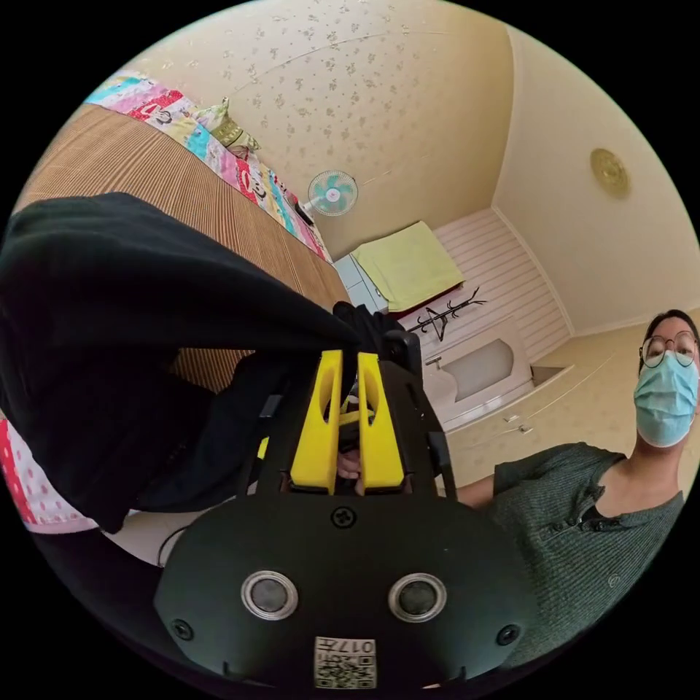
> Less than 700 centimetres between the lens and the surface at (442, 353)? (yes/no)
yes
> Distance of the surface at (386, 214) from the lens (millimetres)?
Its depth is about 2644 millimetres.
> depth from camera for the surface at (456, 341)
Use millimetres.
2981 millimetres.
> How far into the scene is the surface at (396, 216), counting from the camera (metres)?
That's 2.715 metres.
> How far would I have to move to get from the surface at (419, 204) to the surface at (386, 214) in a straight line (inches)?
~22.7 inches
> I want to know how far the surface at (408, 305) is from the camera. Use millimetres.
I'd estimate 2945 millimetres.
